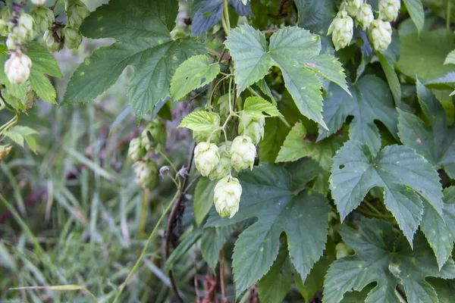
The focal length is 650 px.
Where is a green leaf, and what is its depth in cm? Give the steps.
Pixel: (272, 223)
Edges: (237, 295), (290, 177)
Span in pixels = √((290 - 237)² + (295 - 177)²) = 129 px
Physical span ≈ 12.3 cm
Depth = focal length × physical span / span in pixels = 650 × 12.3 / 129 = 62.0 cm
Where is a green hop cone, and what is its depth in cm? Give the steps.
Pixel: (227, 196)
Edges: (225, 216), (230, 176)
Span in pixels = √((230 - 225)² + (216 - 176)²) = 40 px
Physical span ≈ 3.2 cm
Depth = focal length × physical span / span in pixels = 650 × 3.2 / 40 = 52.0 cm
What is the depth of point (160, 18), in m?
0.602
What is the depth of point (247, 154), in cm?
50.3
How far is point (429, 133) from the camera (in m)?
0.660
